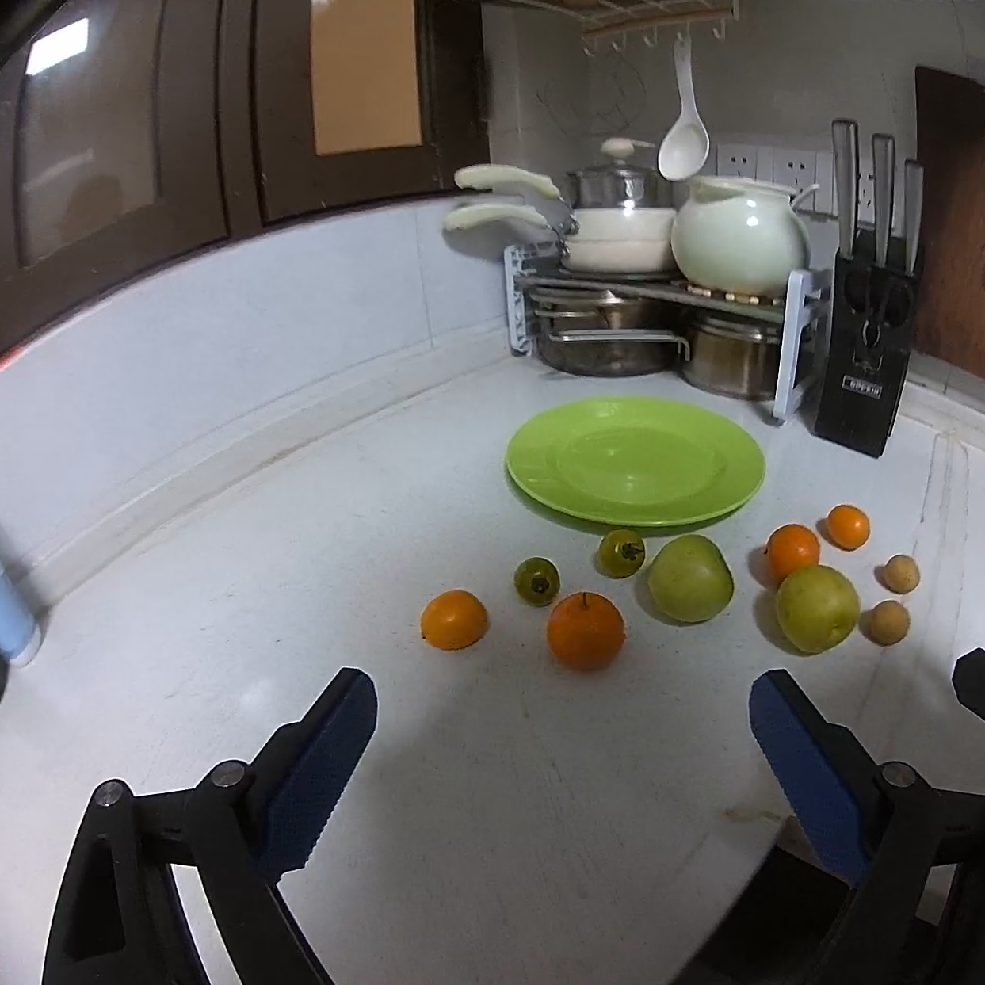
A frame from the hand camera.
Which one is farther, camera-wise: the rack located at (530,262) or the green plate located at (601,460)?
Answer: The rack.
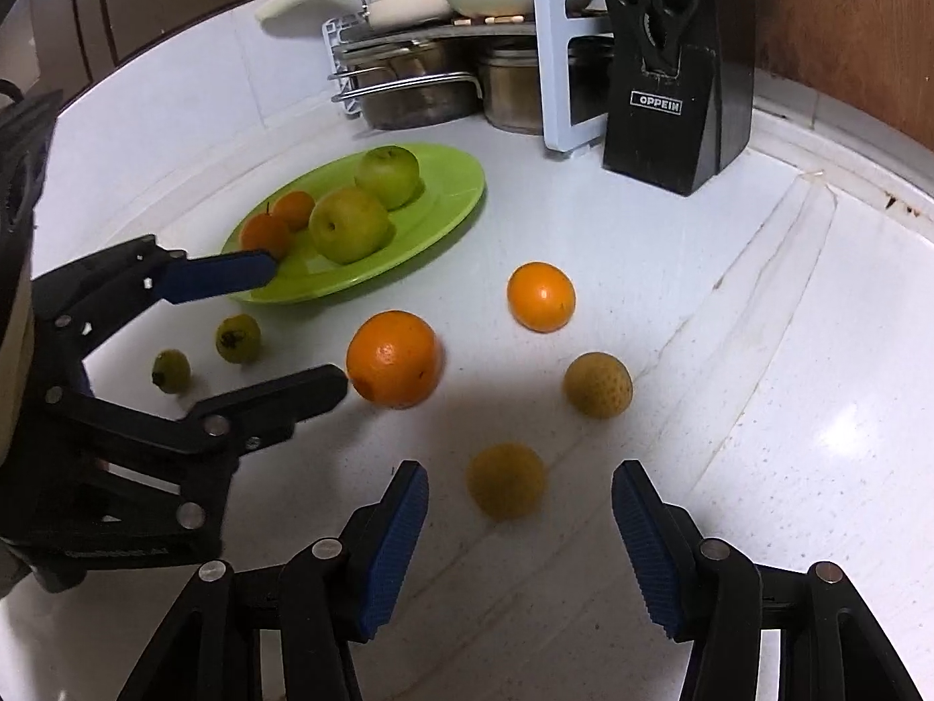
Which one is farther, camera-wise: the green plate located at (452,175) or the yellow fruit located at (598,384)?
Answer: The green plate.
